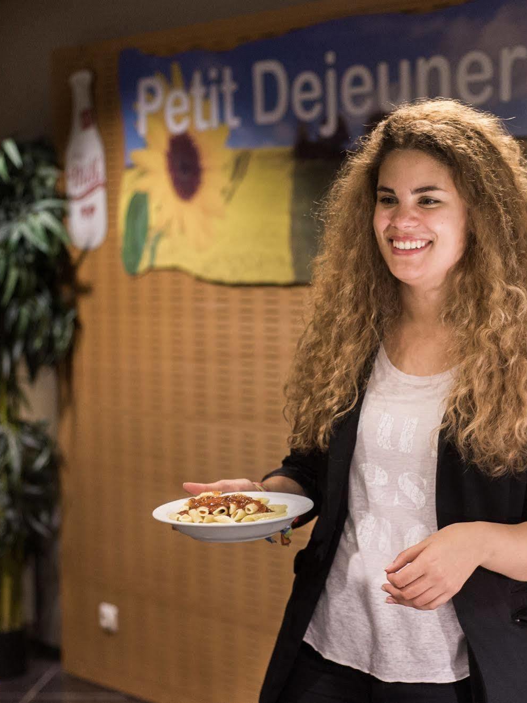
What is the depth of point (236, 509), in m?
1.87
